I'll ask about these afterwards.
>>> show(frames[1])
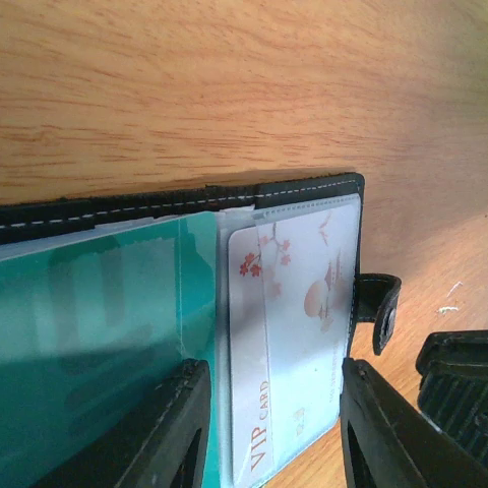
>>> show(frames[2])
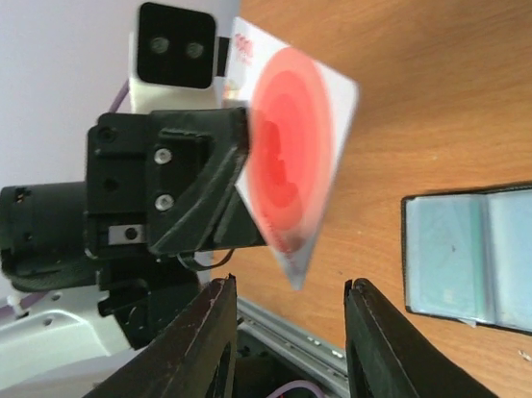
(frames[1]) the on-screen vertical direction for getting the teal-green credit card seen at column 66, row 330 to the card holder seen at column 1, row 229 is up
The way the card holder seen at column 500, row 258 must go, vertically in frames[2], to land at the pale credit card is up.
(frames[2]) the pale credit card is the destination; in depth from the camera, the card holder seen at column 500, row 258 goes closer
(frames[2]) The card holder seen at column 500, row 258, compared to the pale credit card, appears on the right side in the image.
